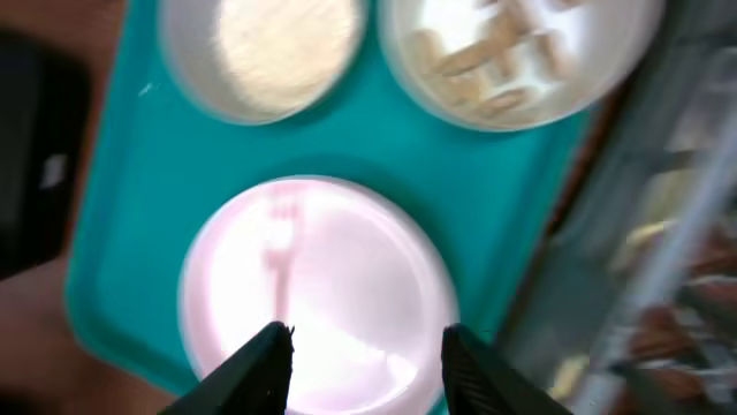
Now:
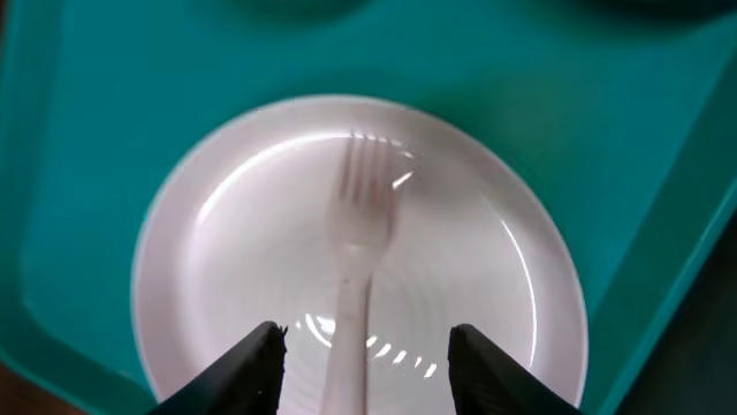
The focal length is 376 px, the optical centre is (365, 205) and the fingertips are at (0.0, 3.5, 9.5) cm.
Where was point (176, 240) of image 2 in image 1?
[203, 266]
